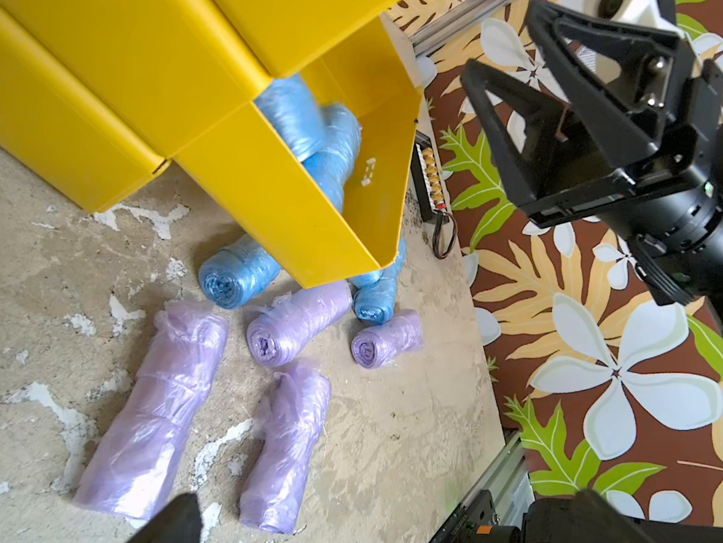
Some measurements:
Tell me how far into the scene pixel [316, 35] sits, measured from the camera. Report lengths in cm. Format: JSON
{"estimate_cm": 14.5}
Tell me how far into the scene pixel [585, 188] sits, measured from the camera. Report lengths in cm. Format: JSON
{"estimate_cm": 21.1}
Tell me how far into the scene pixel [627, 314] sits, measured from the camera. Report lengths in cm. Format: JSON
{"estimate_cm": 63.6}
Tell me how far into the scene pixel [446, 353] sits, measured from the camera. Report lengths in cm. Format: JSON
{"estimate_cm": 57.4}
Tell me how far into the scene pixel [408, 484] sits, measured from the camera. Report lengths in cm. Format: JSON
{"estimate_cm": 42.7}
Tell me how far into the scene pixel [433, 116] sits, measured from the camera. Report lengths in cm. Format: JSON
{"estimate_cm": 84.9}
